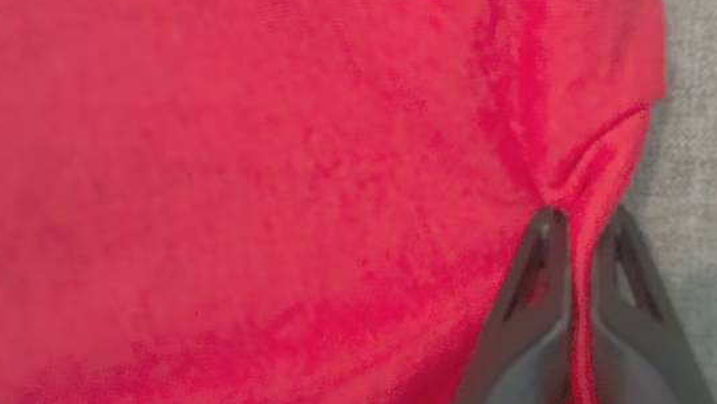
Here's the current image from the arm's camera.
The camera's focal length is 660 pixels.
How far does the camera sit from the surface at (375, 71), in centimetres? 12.0cm
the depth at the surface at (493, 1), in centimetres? 10.6cm
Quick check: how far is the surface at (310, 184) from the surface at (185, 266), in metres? 0.028m
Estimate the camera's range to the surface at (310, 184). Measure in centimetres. 12.2cm
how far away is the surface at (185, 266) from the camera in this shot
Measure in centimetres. 13.2cm
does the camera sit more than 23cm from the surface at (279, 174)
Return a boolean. false
